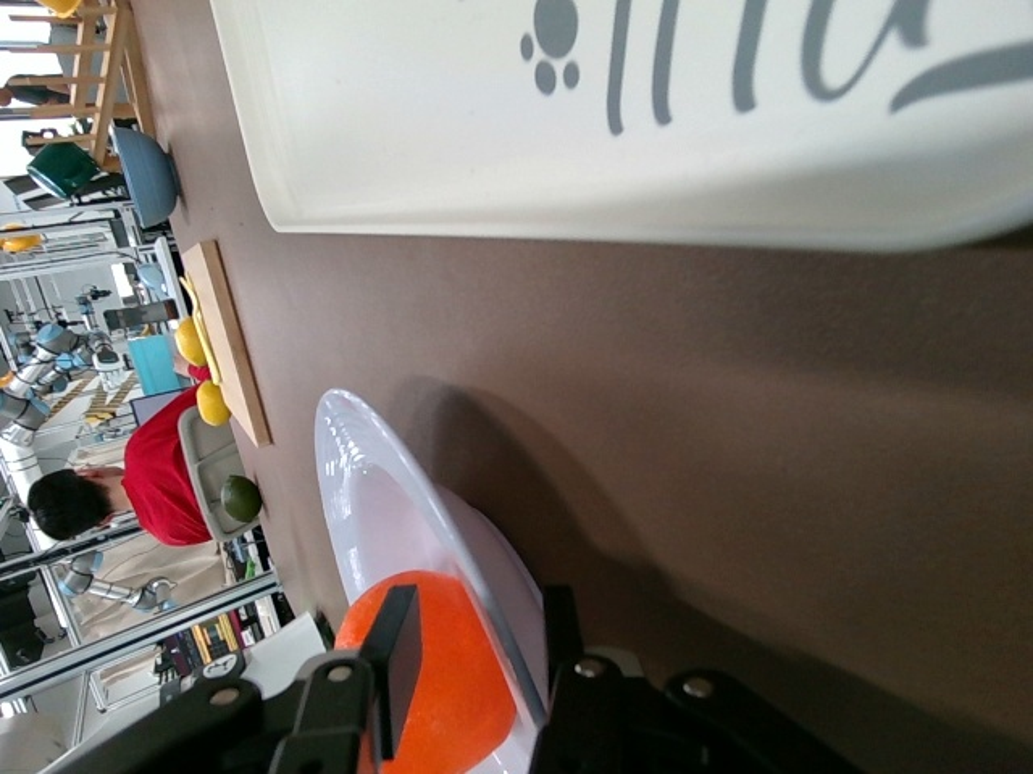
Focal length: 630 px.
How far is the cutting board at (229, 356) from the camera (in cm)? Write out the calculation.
Actual span ~ 23.5 cm
Edges: (197, 245), (255, 443)
Span in pixels = sqrt((255 - 197)**2 + (443 - 245)**2) = 206 px
Depth = focal length * actual span / span in pixels = 630 * 23.5 / 206 = 71.9 cm
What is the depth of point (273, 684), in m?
0.680
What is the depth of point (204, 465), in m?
1.770
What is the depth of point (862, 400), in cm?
9.2
